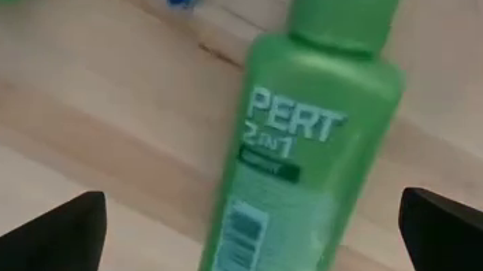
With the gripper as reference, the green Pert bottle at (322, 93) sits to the right.
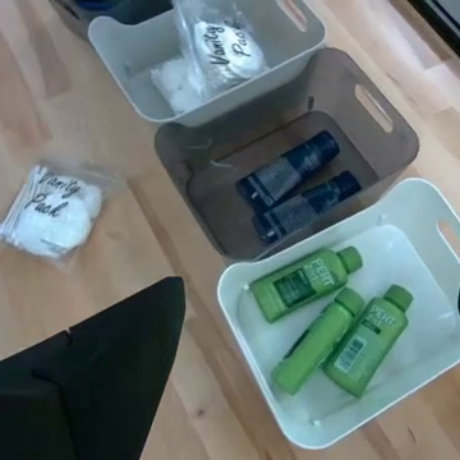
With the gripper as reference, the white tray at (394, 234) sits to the right.
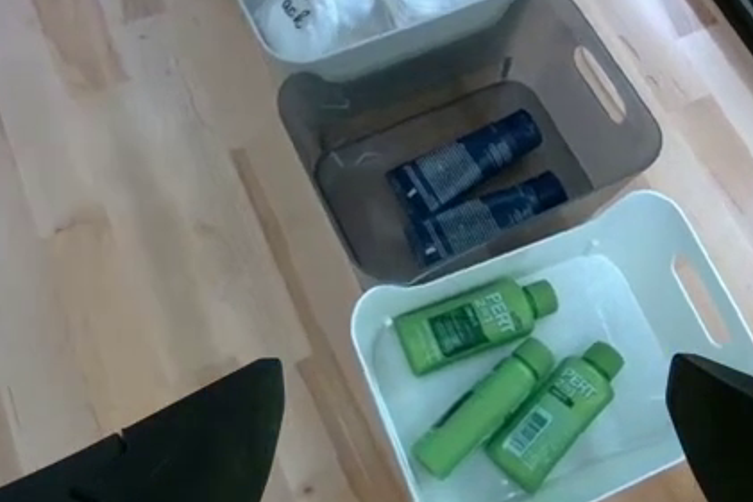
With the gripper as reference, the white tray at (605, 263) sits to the right.
